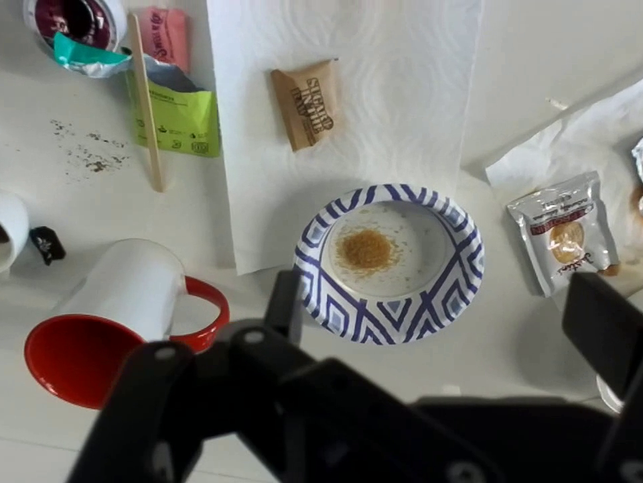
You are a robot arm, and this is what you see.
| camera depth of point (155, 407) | 9.2 cm |
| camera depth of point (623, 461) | 7.0 cm |
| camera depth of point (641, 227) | 40.1 cm |
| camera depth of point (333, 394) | 8.9 cm |
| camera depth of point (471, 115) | 35.5 cm |
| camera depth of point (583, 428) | 8.8 cm |
